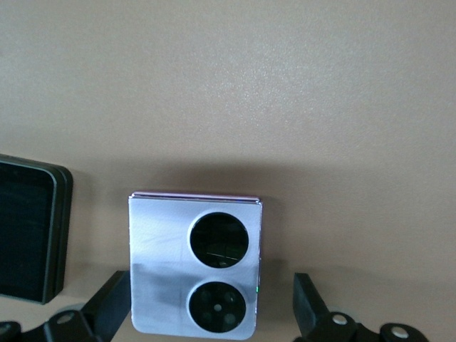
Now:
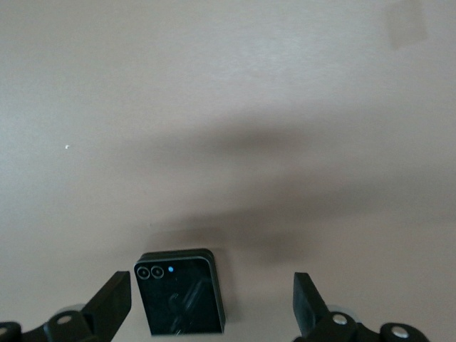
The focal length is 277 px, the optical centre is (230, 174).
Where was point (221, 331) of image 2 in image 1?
[44, 299]
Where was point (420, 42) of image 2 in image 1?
out of view
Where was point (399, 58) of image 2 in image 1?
out of view
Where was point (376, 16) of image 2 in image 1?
out of view
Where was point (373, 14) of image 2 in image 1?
out of view
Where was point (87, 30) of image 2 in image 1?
out of view
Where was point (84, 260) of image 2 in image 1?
out of view
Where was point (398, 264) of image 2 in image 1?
[321, 268]
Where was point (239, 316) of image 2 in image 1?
[84, 286]
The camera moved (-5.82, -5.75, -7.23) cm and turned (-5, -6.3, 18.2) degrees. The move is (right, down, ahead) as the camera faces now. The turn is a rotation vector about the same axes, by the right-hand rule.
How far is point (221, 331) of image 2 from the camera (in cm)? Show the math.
In image 1: (44, 299)
Lens distortion: small
With the camera's turn undone = (44, 299) rotated by (5, 6.3, -18.2) degrees = (130, 307)
Disparity in x = 130 − 221 = -91 px
Pixels from centre = 130 − 230 = -100 px
Depth = (focal length × move right − pixels from centre × move ahead) / disparity = (277 × (-5.82) − (-100) × (-7.23)) / (-91) = (-1612.14 − 723) / (-91) = -2335.14 / (-91) = 25.7 cm
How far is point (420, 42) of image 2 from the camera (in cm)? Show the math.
In image 1: out of view, so can't triangulate
Depth ≈ 19.0 cm
